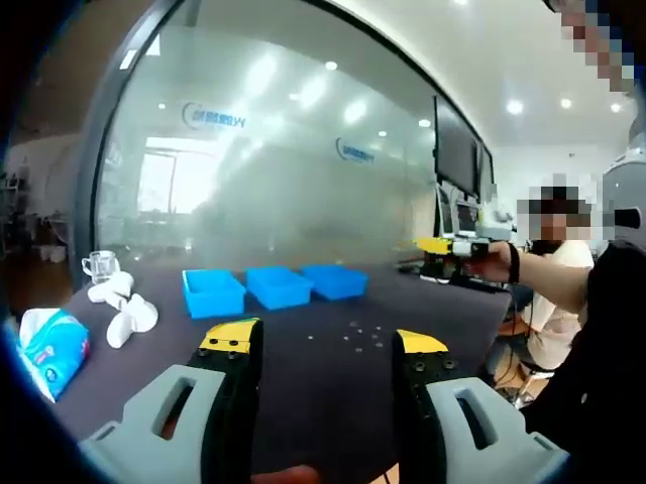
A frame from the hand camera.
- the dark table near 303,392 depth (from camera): 0.20 m
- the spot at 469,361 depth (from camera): 0.23 m
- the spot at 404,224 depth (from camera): 1.24 m
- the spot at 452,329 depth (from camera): 0.35 m
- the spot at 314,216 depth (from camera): 0.87 m
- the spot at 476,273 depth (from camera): 0.33 m
